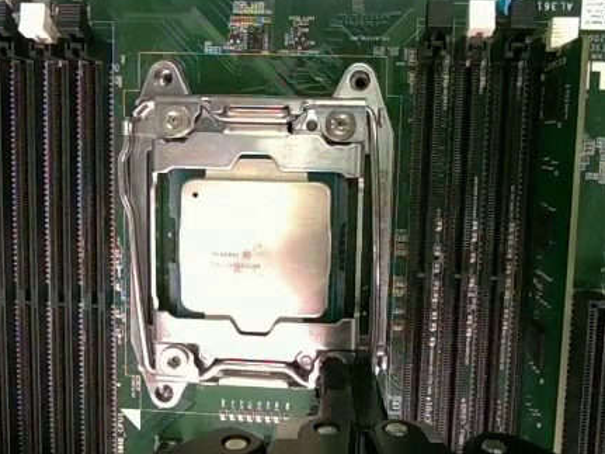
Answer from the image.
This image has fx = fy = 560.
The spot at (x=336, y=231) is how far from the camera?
155 mm
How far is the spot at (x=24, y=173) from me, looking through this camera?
163 mm
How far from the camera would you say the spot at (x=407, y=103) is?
153 mm
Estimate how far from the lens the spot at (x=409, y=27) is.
150 mm
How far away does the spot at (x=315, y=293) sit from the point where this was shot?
156 mm
